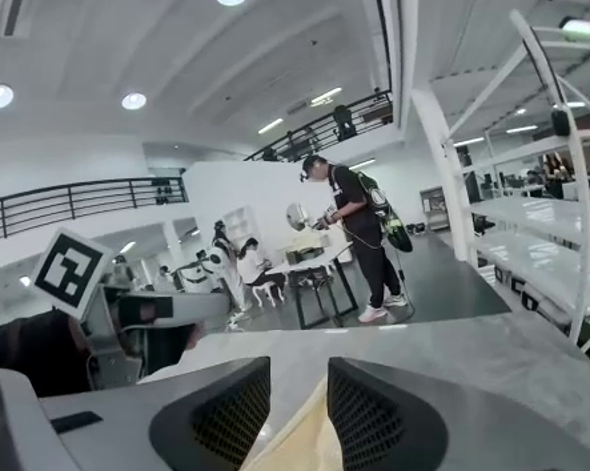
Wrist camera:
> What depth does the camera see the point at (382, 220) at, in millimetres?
Its depth is about 1621 millimetres.
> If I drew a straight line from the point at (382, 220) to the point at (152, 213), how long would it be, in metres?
Roughly 5.137 metres.
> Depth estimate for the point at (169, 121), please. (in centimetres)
Maybe 528.1 centimetres.
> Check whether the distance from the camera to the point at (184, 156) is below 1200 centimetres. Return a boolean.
True
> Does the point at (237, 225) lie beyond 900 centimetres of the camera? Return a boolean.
False
